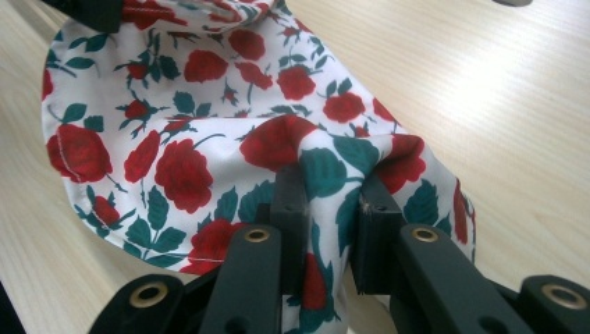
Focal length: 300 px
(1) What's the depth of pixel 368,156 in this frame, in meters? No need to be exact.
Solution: around 0.09 meters
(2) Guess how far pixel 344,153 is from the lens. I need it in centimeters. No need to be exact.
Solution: around 9 centimeters
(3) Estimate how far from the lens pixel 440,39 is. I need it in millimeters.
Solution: around 298 millimeters
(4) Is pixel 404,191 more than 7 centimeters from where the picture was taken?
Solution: yes
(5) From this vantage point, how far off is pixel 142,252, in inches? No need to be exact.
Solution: around 5 inches
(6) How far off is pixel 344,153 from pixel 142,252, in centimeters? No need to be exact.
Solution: around 11 centimeters
